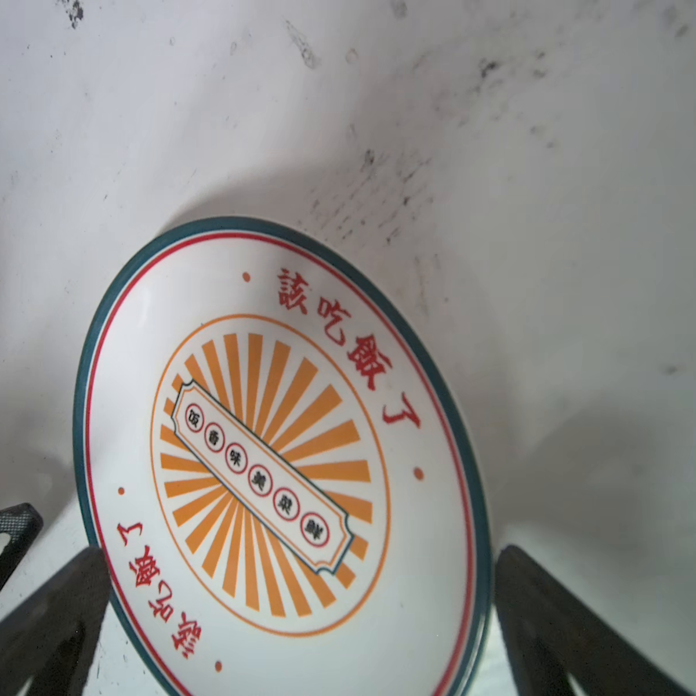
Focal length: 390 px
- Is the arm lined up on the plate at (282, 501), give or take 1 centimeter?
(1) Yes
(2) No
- (2)
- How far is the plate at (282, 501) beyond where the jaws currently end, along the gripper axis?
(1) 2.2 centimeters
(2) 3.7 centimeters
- (2)
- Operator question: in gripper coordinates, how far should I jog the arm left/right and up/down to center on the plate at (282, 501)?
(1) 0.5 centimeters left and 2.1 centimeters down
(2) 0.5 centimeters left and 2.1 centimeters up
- (1)
